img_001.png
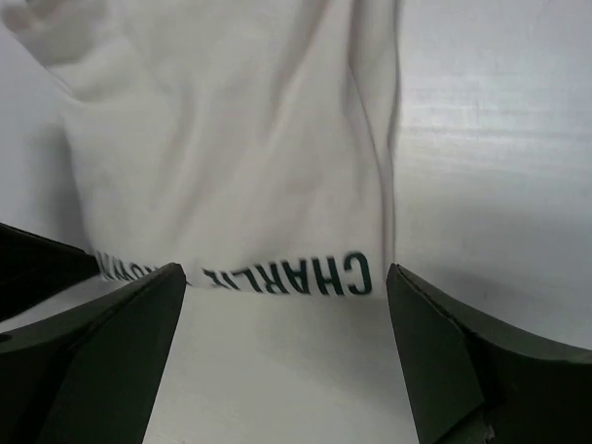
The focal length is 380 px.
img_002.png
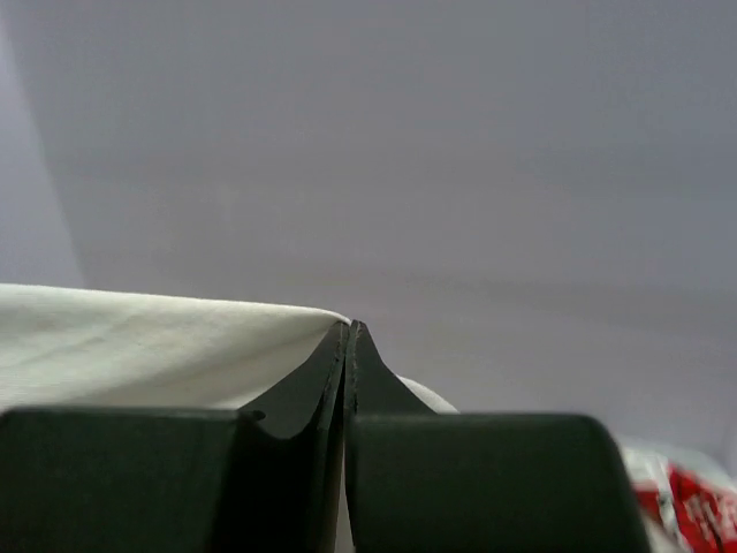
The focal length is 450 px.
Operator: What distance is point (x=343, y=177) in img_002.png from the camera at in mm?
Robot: Relative to the camera, point (x=343, y=177) in img_002.png sits at a depth of 445 millimeters.
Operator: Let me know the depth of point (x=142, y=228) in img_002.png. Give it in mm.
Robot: From the look of it, point (x=142, y=228) in img_002.png is 529 millimeters from the camera.
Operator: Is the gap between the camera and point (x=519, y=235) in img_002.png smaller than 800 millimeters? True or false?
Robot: true
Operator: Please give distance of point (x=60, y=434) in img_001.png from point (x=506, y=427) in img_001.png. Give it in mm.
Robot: Point (x=60, y=434) in img_001.png and point (x=506, y=427) in img_001.png sit about 85 millimeters from each other.
